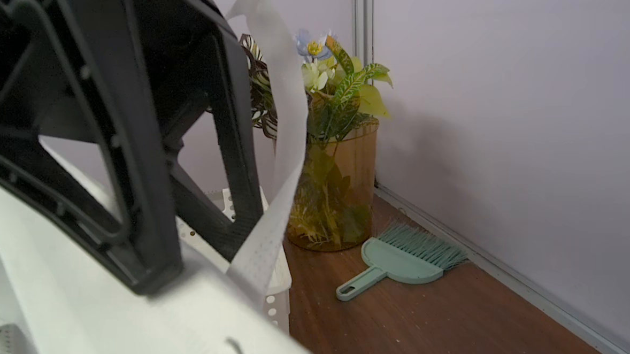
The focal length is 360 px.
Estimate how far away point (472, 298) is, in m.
0.449
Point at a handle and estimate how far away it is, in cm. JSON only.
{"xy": [373, 275], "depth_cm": 50.1}
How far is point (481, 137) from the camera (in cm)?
47.8
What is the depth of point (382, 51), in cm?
63.1
